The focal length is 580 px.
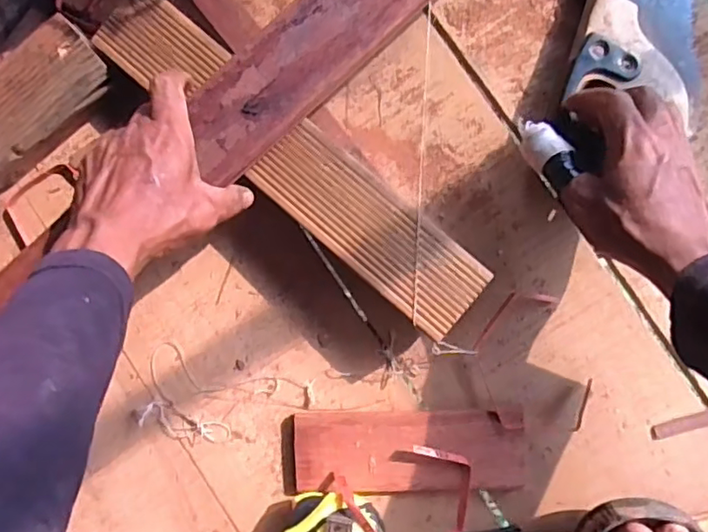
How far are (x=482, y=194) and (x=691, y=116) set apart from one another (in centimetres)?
17.7

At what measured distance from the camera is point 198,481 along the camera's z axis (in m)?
0.506

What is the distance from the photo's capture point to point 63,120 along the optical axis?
486 mm

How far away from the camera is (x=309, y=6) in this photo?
1.392 ft

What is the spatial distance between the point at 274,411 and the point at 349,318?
0.343 feet

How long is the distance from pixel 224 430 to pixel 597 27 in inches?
17.99

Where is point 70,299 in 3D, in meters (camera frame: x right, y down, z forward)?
(-0.151, 0.018, 0.301)

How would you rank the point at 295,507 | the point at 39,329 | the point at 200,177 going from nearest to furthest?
1. the point at 39,329
2. the point at 200,177
3. the point at 295,507

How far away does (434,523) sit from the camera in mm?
501

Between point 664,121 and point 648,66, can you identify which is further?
point 648,66

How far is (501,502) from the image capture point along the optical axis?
497 millimetres

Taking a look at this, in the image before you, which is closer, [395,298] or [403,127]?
[395,298]

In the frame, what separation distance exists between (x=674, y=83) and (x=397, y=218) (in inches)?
9.91

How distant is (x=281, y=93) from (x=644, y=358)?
367 millimetres

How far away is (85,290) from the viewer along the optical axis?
30.8cm

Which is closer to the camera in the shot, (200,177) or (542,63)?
(200,177)

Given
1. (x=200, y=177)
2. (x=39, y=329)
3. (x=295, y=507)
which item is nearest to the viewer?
(x=39, y=329)

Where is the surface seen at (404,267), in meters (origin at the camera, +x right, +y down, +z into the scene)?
(0.038, 0.001, 0.447)

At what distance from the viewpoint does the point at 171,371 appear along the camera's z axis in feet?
1.670

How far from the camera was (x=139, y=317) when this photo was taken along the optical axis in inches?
19.89

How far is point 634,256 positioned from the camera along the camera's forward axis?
0.395 m

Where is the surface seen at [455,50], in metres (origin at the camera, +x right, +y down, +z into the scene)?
(0.088, -0.188, 0.513)

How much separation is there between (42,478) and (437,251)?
29.9 centimetres
